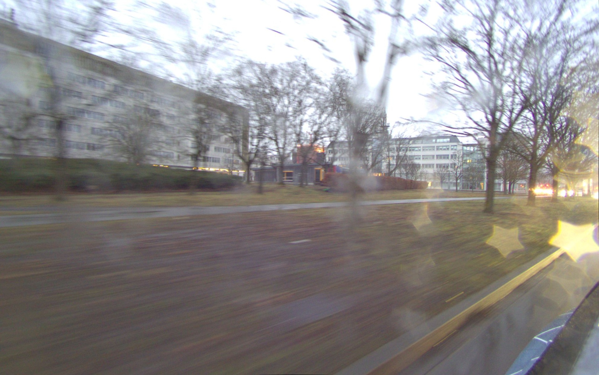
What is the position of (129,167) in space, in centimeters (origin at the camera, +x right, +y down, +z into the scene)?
(-1274, -120, 2381)

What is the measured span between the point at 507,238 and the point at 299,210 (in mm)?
6761

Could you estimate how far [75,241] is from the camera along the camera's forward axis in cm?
585

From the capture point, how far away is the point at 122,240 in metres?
6.17

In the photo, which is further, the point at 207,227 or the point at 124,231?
the point at 207,227

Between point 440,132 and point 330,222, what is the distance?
11486 millimetres

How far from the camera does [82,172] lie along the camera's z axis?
1961 centimetres

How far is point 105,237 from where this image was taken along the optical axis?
21.0 feet

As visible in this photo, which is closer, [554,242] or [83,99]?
[554,242]

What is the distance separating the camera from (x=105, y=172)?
21839 millimetres

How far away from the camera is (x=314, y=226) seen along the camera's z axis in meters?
8.66

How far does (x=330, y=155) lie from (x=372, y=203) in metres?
7.05

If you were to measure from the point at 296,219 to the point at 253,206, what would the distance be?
3964 millimetres

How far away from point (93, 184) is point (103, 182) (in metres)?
0.81

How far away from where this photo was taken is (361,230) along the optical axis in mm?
8013

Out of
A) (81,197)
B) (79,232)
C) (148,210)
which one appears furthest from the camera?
(81,197)

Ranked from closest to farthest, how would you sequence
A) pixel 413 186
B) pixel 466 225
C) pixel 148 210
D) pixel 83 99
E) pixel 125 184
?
pixel 466 225 → pixel 148 210 → pixel 83 99 → pixel 125 184 → pixel 413 186

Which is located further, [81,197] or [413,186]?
[413,186]

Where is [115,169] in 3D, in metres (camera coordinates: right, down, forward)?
(-13.09, -1.02, 22.54)

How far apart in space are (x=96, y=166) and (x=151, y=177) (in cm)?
364

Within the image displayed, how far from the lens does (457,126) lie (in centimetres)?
1553

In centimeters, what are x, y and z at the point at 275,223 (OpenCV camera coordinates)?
(-58, 109, 876)

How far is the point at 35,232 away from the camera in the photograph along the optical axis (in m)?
6.54
